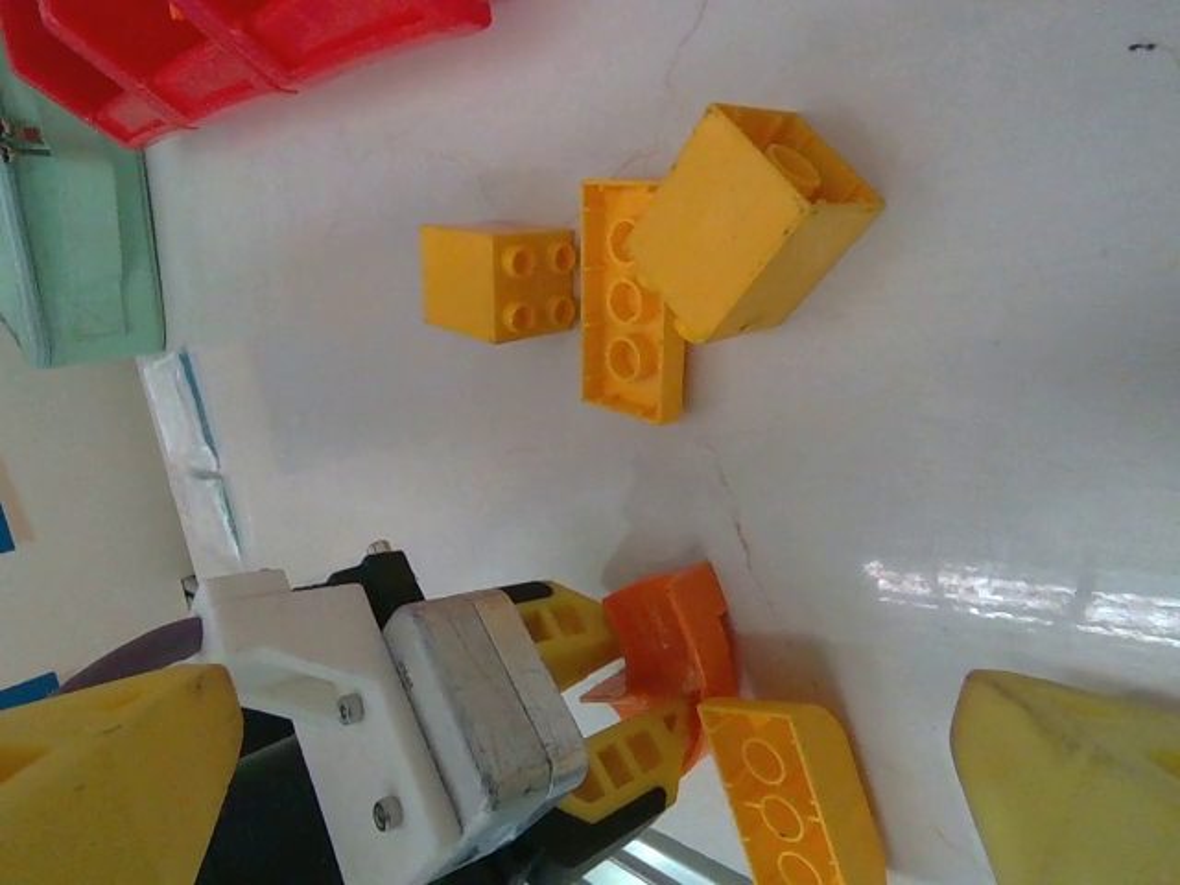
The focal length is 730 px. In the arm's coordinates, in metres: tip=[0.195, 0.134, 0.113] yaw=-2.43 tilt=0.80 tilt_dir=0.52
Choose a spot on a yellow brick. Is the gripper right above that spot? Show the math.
Yellow brick: at (633, 345)
Spot straight below the gripper: (923, 489)
Offset right in the picture ≈ -0.078 m
Offset up in the picture ≈ 0.023 m
Picture right, in the arm's axes = (cos(yaw), sin(yaw)) = (cos(-2.43), sin(-2.43)) = (-0.757, -0.653)
Picture up, in the arm's axes = (-sin(yaw), cos(yaw)) = (0.653, -0.757)
Move = offset right × picture right + offset up × picture up = -0.078 × (-0.757, -0.653) + 0.023 × (0.653, -0.757) = (0.074, 0.034) m
Goal = tip + move = (0.195, 0.134) + (0.074, 0.034) = (0.269, 0.168) m
Distance to move = √(0.074² + 0.034²) = 0.081 m
Lined up (within 0.02 m)? 0.081 ≥ 0.02, so no
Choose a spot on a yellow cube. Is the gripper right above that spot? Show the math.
Yellow cube: at (760, 207)
Spot straight below the gripper: (923, 489)
Offset right in the picture ≈ -0.029 m
Offset up in the picture ≈ 0.060 m
Picture right, in the arm's axes = (cos(yaw), sin(yaw)) = (cos(-2.43), sin(-2.43)) = (-0.757, -0.653)
Picture up, in the arm's axes = (-sin(yaw), cos(yaw)) = (0.653, -0.757)
Move = offset right × picture right + offset up × picture up = -0.029 × (-0.757, -0.653) + 0.060 × (0.653, -0.757) = (0.061, -0.026) m
Goal = tip + move = (0.195, 0.134) + (0.061, -0.026) = (0.256, 0.108) m
Distance to move = √(0.061² + (-0.026)²) = 0.066 m
Lined up (within 0.02 m)? 0.066 ≥ 0.02, so no
